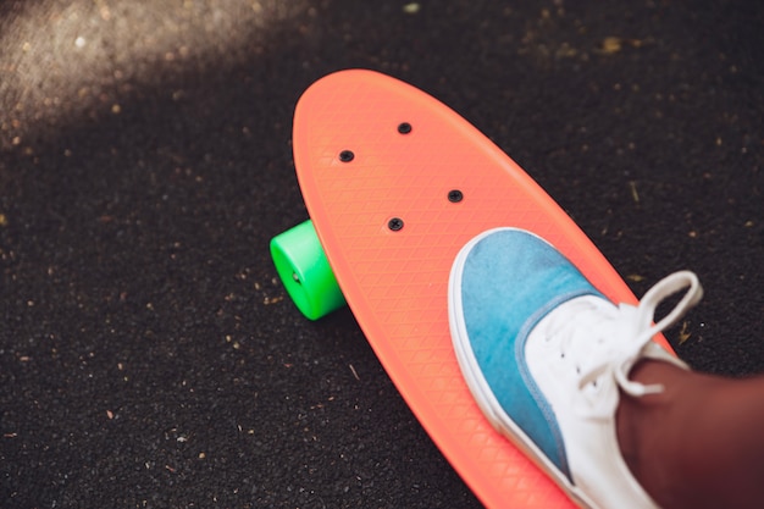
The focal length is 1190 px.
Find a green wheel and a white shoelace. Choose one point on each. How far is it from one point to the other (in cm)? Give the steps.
Green wheel: pixel (306, 271), depth ≈ 74.5 cm
White shoelace: pixel (621, 333), depth ≈ 61.0 cm
Gap across the image ≈ 17.3 cm
Depth gap = 74.5 - 61.0 = 13.5 cm
Total distance = sqrt(gap across the image^2 + depth gap^2) = sqrt(17.3^2 + 13.5^2) = 21.9 cm
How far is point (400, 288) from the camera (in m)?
0.701
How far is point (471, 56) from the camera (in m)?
0.912
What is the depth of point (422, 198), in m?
0.731
